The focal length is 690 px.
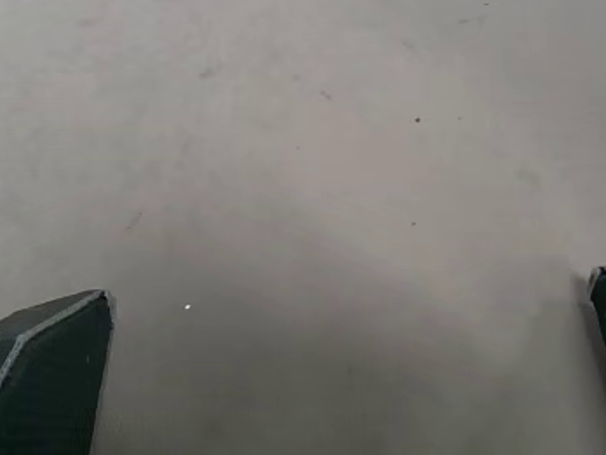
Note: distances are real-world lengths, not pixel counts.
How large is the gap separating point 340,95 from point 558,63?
0.04 metres

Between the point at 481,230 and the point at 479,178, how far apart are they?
11mm

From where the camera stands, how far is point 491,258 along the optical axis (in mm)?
109

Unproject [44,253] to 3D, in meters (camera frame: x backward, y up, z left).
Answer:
(-0.112, -0.004, 0.043)

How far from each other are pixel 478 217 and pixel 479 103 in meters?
0.03

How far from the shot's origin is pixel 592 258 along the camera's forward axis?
10.8cm

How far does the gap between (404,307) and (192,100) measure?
58 mm

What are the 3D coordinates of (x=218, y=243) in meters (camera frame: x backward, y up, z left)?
(-0.113, -0.003, 0.014)

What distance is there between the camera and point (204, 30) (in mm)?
142

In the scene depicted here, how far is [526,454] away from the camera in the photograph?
90 millimetres

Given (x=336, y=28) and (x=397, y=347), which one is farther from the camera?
(x=336, y=28)

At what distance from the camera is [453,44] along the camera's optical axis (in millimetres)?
138

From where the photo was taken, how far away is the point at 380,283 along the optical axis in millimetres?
107

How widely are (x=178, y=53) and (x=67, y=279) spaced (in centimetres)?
5.4

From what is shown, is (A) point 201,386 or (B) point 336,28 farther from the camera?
(B) point 336,28

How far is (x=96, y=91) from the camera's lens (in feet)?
0.44

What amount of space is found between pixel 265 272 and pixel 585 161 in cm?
5.9

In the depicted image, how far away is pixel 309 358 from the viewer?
9.9cm

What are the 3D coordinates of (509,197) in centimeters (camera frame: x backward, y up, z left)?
(-11.6, 0.5, -3.4)

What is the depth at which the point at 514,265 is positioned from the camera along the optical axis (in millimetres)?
108
